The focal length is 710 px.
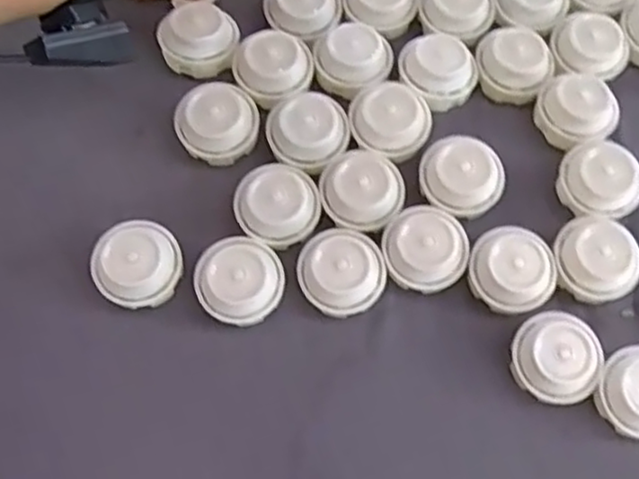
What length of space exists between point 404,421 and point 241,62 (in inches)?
12.68

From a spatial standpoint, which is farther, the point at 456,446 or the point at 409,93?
the point at 409,93

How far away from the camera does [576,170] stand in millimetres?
556

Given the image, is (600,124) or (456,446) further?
(600,124)

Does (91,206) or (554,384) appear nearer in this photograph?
(554,384)

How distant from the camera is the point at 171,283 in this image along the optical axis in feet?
1.738

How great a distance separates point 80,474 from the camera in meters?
0.542

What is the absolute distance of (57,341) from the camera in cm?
54.2

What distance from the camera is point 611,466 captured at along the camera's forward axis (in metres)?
0.496

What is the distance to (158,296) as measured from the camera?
0.528m

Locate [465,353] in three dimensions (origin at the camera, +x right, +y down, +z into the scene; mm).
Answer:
(110, 85, 522)

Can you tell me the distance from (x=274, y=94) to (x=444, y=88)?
142 mm

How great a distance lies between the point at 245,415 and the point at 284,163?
0.648 feet

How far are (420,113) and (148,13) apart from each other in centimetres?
25.6

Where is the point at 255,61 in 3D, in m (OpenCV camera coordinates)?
(-0.053, -0.149, 0.604)

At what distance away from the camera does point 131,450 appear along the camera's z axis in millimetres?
535

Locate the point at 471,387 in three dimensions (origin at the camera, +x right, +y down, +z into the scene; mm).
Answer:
(112, 109, 513)

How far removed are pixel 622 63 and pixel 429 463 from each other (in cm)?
38.1

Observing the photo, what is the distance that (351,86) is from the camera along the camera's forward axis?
1.979 ft

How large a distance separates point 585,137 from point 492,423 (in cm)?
24.7

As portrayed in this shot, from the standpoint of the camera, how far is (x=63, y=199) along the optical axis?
538mm
